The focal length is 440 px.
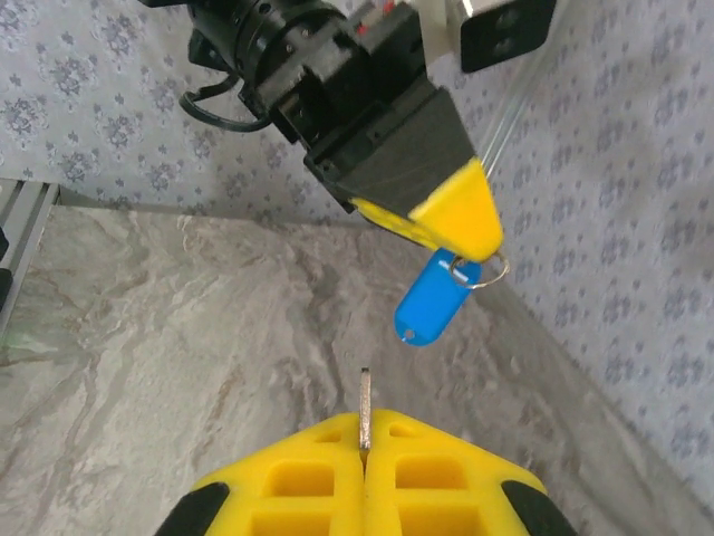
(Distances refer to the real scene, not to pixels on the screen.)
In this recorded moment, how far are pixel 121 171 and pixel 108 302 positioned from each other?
26.5cm

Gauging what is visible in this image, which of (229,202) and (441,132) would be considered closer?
(441,132)

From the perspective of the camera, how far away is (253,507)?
0.192 feet

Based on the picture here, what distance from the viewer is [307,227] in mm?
755

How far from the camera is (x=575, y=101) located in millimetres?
711

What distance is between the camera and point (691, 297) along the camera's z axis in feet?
1.800

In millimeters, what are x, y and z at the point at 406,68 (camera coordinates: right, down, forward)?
(20, -82, 177)

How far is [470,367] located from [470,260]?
0.441m

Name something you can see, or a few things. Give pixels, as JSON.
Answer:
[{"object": "thin metal key", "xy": [364, 393]}, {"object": "keyring", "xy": [493, 270]}]

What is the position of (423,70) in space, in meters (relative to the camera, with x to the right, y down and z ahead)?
(0.028, -0.085, 0.186)

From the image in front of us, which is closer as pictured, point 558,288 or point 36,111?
point 36,111

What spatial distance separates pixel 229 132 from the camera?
67.9 cm

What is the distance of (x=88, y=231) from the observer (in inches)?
22.71

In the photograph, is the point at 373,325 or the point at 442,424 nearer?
the point at 442,424

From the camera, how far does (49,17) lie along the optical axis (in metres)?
0.524

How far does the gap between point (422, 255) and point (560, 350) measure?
0.279 meters

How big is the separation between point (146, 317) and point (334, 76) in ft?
1.382

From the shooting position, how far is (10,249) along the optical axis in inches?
20.11
